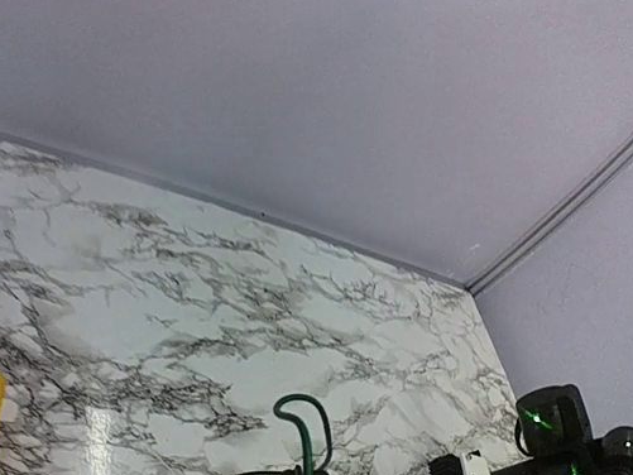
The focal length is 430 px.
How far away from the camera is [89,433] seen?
29.8 cm

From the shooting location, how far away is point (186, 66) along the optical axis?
46.7 centimetres

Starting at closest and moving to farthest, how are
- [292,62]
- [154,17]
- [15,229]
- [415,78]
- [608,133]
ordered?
[15,229] → [154,17] → [292,62] → [415,78] → [608,133]

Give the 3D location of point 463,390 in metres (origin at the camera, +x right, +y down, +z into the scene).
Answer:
(0.244, 0.250, 0.645)

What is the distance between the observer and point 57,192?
44.5 centimetres

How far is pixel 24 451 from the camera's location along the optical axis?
0.253 meters

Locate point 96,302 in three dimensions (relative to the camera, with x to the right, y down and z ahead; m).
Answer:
(-0.222, 0.064, 0.389)

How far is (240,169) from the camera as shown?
0.597 m

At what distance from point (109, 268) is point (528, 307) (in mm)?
804

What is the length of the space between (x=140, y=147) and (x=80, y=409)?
1.159ft

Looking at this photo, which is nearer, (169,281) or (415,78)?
(169,281)

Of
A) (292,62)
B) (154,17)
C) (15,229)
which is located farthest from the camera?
(292,62)

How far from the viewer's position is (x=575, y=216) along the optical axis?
79.2cm

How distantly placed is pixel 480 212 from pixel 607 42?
39.3 centimetres

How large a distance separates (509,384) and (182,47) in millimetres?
797

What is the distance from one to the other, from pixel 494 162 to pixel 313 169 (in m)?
0.314

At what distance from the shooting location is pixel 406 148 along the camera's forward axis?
2.060ft

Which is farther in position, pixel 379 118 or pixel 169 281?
pixel 379 118

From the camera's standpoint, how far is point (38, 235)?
0.394m

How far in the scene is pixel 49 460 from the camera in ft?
0.858

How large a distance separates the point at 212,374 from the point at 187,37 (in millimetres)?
375

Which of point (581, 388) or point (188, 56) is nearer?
point (188, 56)

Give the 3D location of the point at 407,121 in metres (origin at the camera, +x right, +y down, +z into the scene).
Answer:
(0.131, -0.167, 0.591)
